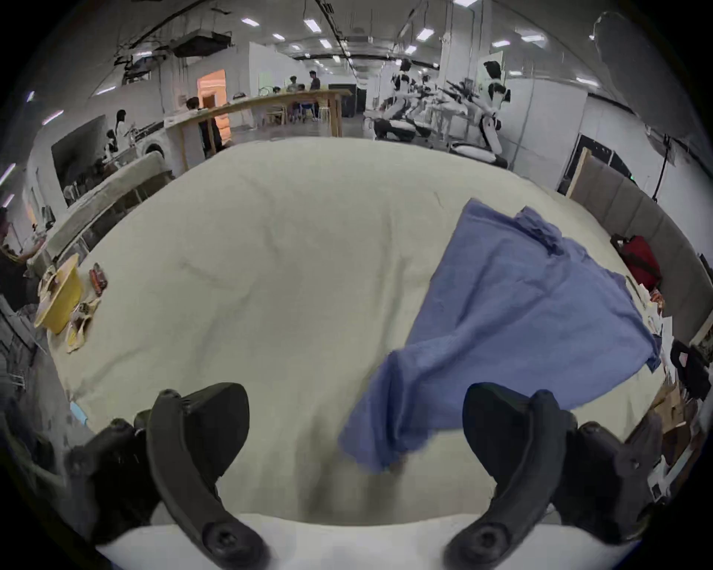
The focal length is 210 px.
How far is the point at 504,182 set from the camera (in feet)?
1.965

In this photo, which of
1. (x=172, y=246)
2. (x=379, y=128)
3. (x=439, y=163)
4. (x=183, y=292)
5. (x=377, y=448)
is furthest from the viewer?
(x=379, y=128)

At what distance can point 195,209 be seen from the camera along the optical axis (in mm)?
335

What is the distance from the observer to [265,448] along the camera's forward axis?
0.355 ft

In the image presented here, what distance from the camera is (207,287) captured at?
20.1 centimetres

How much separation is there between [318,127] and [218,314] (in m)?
5.899

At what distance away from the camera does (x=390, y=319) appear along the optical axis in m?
0.187

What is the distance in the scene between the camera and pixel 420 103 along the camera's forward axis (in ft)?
10.751

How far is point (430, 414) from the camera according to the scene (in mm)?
130

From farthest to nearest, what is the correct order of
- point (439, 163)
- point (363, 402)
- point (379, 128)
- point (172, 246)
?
point (379, 128), point (439, 163), point (172, 246), point (363, 402)

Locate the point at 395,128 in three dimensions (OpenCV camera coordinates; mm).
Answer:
(635, -2567, 2799)

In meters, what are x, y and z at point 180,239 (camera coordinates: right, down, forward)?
(-0.292, -0.076, 0.265)

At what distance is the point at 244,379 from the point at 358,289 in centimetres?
13.3

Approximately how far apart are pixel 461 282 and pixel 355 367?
15.4 cm

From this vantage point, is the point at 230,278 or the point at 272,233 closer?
the point at 230,278

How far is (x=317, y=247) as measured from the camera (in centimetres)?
25.3

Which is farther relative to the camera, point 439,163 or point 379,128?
point 379,128

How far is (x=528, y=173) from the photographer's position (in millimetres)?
2095

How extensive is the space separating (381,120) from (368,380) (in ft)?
12.843

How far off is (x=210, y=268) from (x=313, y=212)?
0.172 m

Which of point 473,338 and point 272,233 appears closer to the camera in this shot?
point 473,338

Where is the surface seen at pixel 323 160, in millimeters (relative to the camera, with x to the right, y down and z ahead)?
(-96, -358, 532)

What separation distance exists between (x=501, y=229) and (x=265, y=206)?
421 mm
